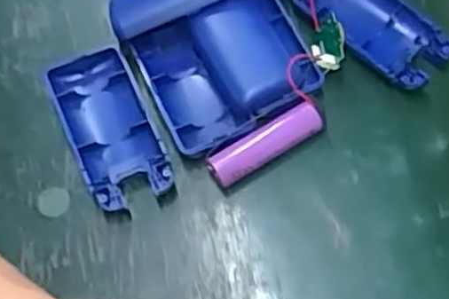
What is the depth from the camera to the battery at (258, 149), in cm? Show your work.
Edge pixels: (213, 176), (320, 112)
Actual span across the line of sight ≈ 6.9 cm
Span in pixels = √((320 − 213)² + (176 − 112)²) = 125 px
Focal length ≈ 670 px
Depth = focal length × actual span ÷ span in pixels = 670 × 6.9 ÷ 125 = 37.0 cm
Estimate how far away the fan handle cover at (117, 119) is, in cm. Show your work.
Edge pixels: (66, 62), (128, 210)
Actual span across the line of sight ≈ 8.8 cm
Span in pixels = √((128 − 66)² + (210 − 62)²) = 160 px
Depth = focal length × actual span ÷ span in pixels = 670 × 8.8 ÷ 160 = 36.9 cm
